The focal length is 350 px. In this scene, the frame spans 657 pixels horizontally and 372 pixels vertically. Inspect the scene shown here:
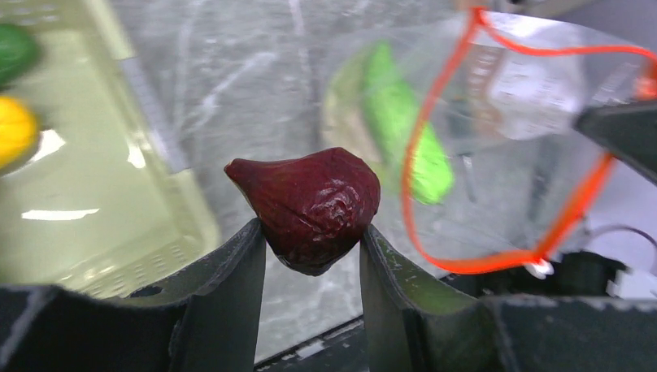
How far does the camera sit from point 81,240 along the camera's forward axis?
0.909ft

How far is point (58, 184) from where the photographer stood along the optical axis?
0.270 metres

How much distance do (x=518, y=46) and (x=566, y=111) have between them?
0.051m

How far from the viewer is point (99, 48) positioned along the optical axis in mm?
254

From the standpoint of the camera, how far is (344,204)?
0.406 feet

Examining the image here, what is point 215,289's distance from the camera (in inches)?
3.13

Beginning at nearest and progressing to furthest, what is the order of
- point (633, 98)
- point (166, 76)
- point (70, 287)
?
point (633, 98)
point (70, 287)
point (166, 76)

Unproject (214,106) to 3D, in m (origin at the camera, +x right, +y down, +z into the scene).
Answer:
(-0.110, -0.076, 0.338)

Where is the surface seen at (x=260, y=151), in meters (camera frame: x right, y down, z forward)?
(-0.070, -0.035, 0.362)

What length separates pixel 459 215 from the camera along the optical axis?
0.525m

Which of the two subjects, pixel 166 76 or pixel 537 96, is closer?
pixel 537 96

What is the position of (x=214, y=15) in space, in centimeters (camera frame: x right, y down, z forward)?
(-11.1, -16.6, 34.0)

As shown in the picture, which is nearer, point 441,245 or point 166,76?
point 166,76

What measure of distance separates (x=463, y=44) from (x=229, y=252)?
0.200 metres

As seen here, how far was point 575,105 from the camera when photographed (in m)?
0.192

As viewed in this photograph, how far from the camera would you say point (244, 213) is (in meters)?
0.351

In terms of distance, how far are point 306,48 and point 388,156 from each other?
0.190 meters

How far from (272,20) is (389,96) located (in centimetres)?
18.6

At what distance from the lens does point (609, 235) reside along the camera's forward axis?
28.37 inches

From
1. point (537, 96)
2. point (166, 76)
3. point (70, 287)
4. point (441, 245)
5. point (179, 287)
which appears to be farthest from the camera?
point (441, 245)

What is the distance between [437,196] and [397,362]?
21.2 cm

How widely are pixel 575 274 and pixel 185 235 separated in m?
0.504

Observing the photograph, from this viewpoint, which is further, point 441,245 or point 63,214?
point 441,245
